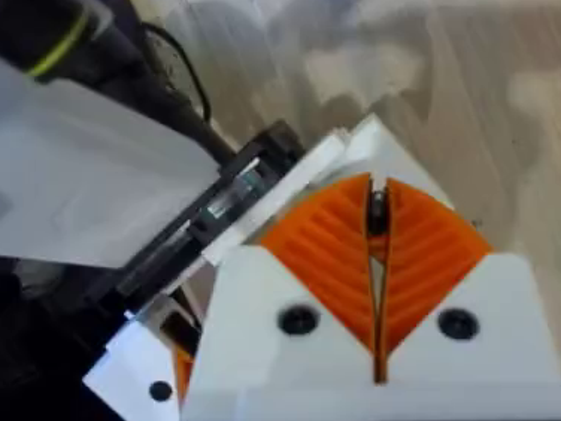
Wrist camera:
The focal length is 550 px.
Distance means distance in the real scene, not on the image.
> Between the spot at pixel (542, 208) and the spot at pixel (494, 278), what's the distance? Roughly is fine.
0.28 metres.
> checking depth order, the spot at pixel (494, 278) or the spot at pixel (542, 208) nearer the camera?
The spot at pixel (494, 278).
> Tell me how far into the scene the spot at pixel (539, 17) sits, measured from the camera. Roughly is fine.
0.33 metres.
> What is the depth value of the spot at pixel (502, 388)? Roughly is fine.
0.10 metres.
